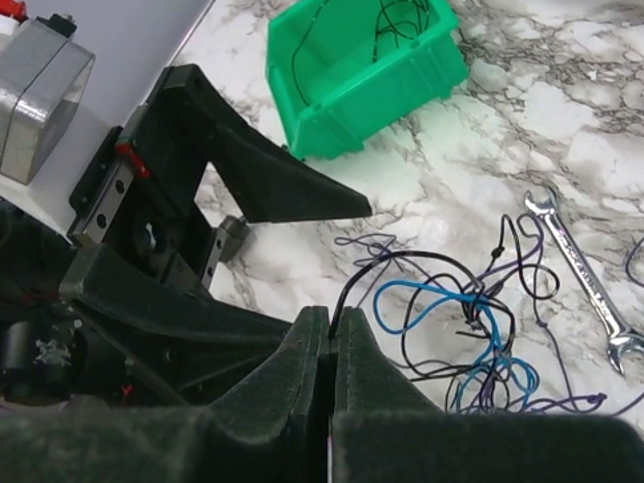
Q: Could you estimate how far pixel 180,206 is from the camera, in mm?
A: The depth is 258 mm.
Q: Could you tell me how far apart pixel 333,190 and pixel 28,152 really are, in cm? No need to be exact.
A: That's roughly 15 cm.
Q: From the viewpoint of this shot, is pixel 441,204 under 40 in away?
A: Yes.
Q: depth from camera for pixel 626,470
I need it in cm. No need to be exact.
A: The depth is 3 cm.
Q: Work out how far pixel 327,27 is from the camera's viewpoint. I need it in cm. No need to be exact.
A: Around 49 cm.
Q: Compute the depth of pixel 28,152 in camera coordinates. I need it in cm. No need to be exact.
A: 18 cm from the camera.
